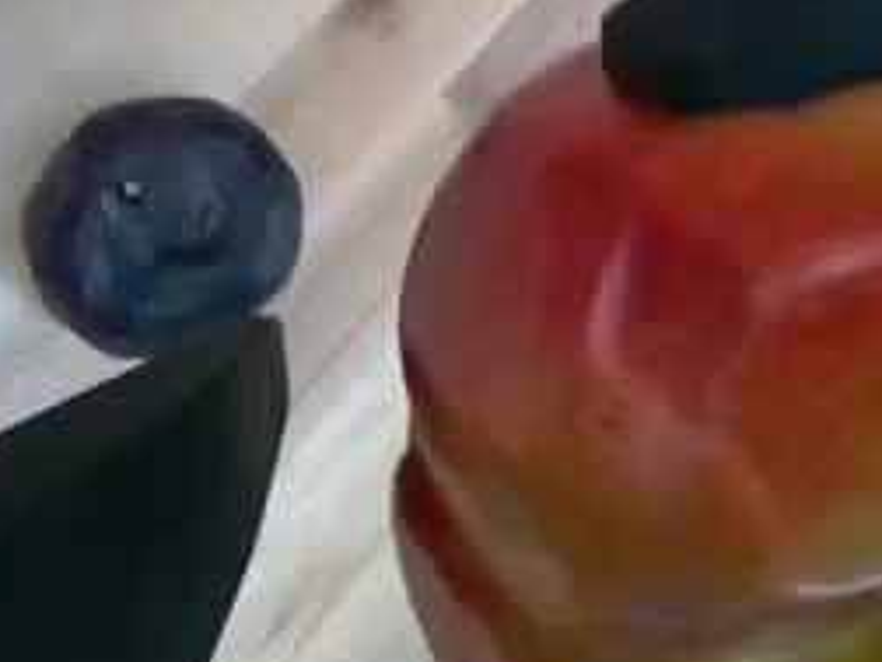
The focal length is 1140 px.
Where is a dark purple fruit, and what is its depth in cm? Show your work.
Position in the image: (166, 201)
Endpoints: (35, 282), (282, 158)
Apparent span = sqrt((282 - 35)^2 + (282 - 158)^2) = 276 px
Actual span ≈ 6.2 cm
Depth = focal length * actual span / apparent span = 1140 * 6.2 / 276 = 25.6 cm
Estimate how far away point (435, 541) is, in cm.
8.6
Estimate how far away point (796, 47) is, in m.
0.074
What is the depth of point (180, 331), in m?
0.269
